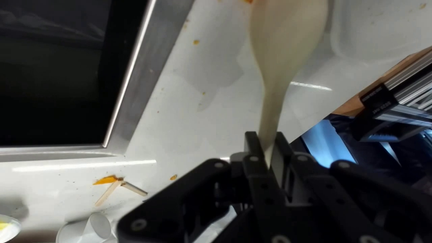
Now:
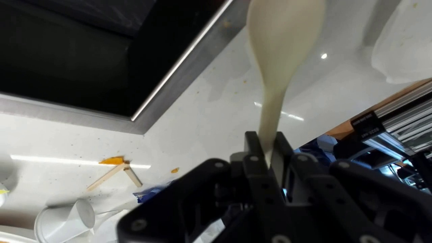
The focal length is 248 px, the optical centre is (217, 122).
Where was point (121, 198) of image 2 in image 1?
[133, 207]
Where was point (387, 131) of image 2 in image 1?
[401, 103]
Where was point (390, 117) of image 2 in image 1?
[402, 88]
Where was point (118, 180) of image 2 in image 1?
[121, 193]
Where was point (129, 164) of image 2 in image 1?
[123, 180]
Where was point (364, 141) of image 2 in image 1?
[377, 117]
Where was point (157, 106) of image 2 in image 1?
[123, 130]
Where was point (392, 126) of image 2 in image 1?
[406, 97]
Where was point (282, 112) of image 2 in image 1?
hidden
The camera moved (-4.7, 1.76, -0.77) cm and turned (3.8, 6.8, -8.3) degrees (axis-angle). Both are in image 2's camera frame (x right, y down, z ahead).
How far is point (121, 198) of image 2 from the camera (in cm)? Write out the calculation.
Same point in image 1: (133, 207)
Lens distortion: small
Corrected for the turn = (133, 207) rotated by (-3.8, -6.8, 8.3) degrees = (82, 214)
Shift in x = 82 - 121 = -39 px
Pixels from centre = 82 - 217 = -135 px
Depth = (focal length * move right - pixels from centre * move ahead) / shift = (248 * (-4.7) - (-135) * (-0.77)) / (-39) = (-1165.6 - 103.95) / (-39) = -1269.55 / (-39) = 32.6 cm
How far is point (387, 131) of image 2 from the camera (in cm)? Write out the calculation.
Same point in image 1: (401, 103)
Lens distortion: small
Corrected for the turn = (401, 103) rotated by (-3.8, -6.8, 8.3) degrees = (359, 143)
Shift in x = 359 - 387 = -28 px
Pixels from centre = 359 - 217 = 142 px
Depth = (focal length * move right - pixels from centre * move ahead) / shift = (248 * (-4.7) - 142 * (-0.77)) / (-28) = (-1165.6 - (-109.34)) / (-28) = -1056.26 / (-28) = 37.7 cm
